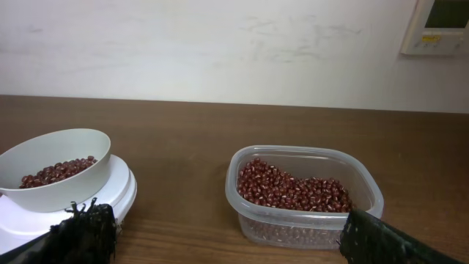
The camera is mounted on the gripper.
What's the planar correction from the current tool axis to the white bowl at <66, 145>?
Left 231 mm, down 81 mm

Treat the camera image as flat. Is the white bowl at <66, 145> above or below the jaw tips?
Above

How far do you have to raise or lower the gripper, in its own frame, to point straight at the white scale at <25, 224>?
Down 123 mm

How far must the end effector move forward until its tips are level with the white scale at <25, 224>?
113 mm

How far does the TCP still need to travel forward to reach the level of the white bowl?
215 mm

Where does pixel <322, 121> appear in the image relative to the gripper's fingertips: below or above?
Above

